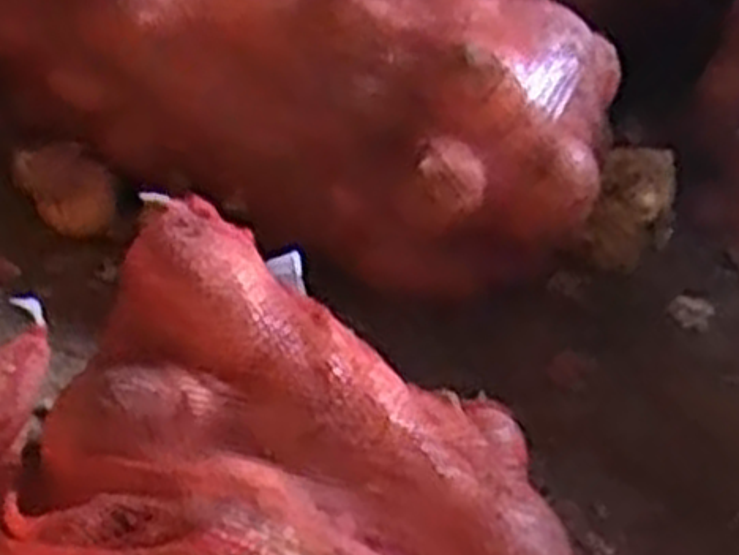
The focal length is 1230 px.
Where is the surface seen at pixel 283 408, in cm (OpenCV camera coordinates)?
(-5.2, 7.7, 73.1)

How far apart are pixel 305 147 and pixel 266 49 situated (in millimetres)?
106

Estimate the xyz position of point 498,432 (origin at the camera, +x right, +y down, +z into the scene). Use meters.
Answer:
(0.090, 0.113, 0.931)

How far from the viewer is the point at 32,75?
124.2cm

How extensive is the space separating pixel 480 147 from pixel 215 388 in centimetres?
39.0

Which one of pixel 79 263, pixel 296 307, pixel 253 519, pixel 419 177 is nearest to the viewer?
pixel 253 519

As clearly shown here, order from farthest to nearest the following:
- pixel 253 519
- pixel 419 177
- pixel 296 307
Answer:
pixel 419 177, pixel 296 307, pixel 253 519

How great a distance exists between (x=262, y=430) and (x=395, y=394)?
3.46 inches

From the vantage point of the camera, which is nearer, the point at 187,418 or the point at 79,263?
the point at 187,418

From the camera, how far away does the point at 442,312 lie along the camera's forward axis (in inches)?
43.29

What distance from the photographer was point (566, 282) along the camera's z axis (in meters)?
1.160

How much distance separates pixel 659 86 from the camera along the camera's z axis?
1.324 m

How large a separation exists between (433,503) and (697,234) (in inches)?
20.36

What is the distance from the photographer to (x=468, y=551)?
2.410ft

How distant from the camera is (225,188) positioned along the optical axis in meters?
1.133

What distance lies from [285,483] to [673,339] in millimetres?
524

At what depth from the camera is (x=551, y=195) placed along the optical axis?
105.1cm

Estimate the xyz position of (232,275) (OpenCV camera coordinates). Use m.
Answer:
(-0.085, -0.001, 0.753)

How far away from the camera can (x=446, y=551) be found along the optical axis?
0.735 m

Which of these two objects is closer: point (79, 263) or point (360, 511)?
point (360, 511)

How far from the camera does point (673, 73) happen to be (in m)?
1.319

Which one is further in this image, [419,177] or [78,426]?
[419,177]

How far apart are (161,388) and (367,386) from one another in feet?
0.405
